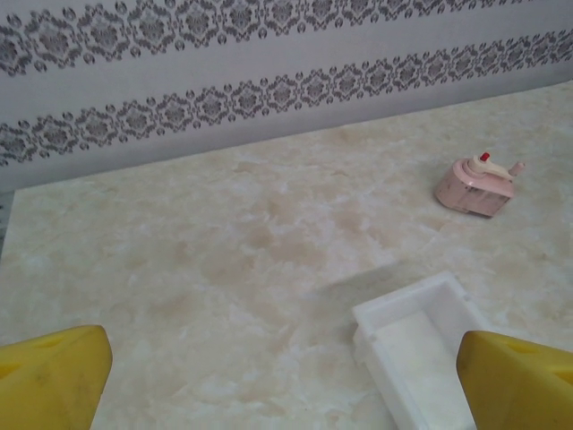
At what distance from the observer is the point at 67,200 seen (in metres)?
0.55

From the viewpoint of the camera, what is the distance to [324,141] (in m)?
0.63

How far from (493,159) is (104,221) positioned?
64.6 centimetres

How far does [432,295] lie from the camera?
39.2cm

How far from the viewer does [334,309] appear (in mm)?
439

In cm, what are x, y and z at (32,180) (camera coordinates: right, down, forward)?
(-41.0, -6.2, 57.7)

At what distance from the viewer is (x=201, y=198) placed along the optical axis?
55.0cm

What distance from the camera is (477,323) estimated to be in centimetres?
34.8

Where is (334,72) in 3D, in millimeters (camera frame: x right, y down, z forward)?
(91, -247, 596)

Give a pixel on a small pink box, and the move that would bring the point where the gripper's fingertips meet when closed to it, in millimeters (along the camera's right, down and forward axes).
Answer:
[479, 185], offset (271, -78, 384)

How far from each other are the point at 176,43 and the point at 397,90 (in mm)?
405

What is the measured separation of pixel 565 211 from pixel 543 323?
207 millimetres

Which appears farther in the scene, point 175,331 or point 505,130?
point 505,130

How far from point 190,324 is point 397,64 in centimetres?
54.8

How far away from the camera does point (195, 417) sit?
0.37 metres

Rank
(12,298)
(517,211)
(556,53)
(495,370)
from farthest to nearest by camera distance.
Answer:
(556,53) > (517,211) > (12,298) > (495,370)

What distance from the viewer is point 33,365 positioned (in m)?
0.07

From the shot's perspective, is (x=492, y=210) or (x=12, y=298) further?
(x=492, y=210)
